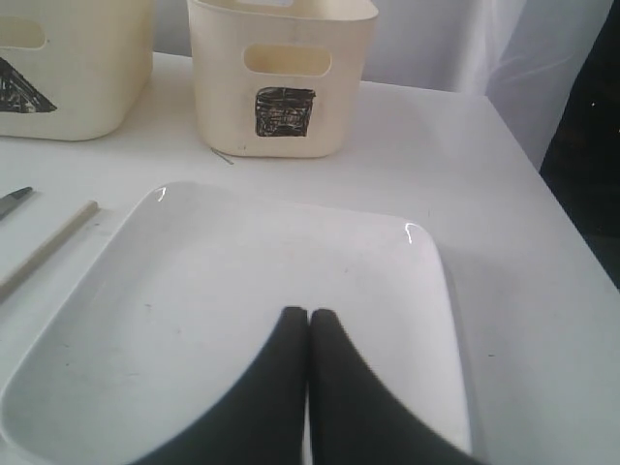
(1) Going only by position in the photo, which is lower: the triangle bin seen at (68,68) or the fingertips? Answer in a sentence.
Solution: In the photo, the fingertips appear lower than the triangle bin seen at (68,68).
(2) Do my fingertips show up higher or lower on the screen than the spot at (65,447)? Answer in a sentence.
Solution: The fingertips are higher in the image.
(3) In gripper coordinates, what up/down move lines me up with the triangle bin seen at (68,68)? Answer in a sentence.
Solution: The TCP, moving up or down in the gripper's frame to center on the triangle bin seen at (68,68), needs to go 4.3 cm up.
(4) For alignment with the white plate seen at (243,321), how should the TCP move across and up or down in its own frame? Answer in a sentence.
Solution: The alignment correction needed for the white plate seen at (243,321) in the gripper's frame is 4.1 cm left and 10.6 cm down.
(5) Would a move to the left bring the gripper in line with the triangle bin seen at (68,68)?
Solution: yes
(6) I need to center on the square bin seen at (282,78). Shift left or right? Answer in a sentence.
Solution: The answer is left.
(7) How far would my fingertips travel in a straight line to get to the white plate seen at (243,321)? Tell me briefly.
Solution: Around 20.6 cm to the white plate seen at (243,321).
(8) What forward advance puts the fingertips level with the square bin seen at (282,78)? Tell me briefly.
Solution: The square bin seen at (282,78): 34.9 cm.
